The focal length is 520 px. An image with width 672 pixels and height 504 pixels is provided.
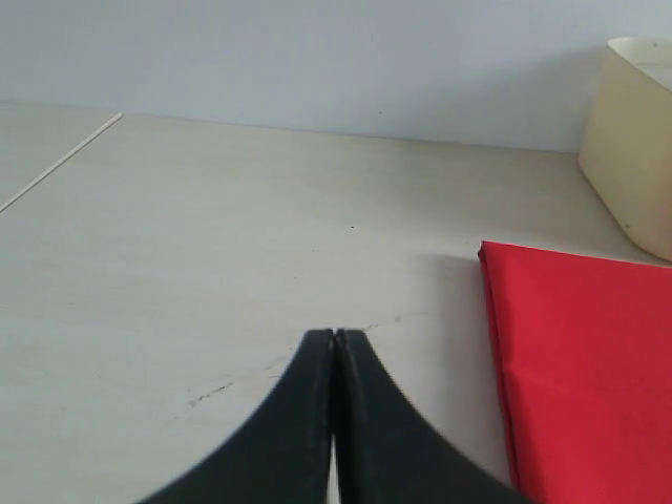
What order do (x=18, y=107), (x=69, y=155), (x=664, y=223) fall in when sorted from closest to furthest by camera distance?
(x=664, y=223), (x=69, y=155), (x=18, y=107)

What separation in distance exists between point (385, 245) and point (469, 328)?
11.2 centimetres

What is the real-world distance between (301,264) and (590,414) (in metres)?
0.23

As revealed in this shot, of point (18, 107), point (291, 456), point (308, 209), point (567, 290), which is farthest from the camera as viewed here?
point (18, 107)

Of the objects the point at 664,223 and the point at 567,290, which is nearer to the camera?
the point at 567,290

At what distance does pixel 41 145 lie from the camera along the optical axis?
1.923 feet

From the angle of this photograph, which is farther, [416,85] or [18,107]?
[18,107]

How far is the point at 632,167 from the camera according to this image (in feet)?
1.48

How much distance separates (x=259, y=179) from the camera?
540mm

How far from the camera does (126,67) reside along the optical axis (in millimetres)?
633

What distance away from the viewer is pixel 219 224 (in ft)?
1.53

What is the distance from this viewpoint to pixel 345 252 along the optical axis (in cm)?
43.7

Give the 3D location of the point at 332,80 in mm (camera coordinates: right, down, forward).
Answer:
(-2, -173, 605)

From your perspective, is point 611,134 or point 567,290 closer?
point 567,290

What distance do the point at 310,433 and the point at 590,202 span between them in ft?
1.71

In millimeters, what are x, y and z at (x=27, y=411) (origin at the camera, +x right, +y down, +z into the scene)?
(-176, 105, 300)

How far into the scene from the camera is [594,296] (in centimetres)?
36.5

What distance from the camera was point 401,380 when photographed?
326mm

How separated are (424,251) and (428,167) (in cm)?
16.3

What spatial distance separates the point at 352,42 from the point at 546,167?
0.849 ft

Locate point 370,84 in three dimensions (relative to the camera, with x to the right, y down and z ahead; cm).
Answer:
(4.2, -16.8, 60.2)

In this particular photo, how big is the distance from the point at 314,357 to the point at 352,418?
0.78 inches

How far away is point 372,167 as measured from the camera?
57.1 cm
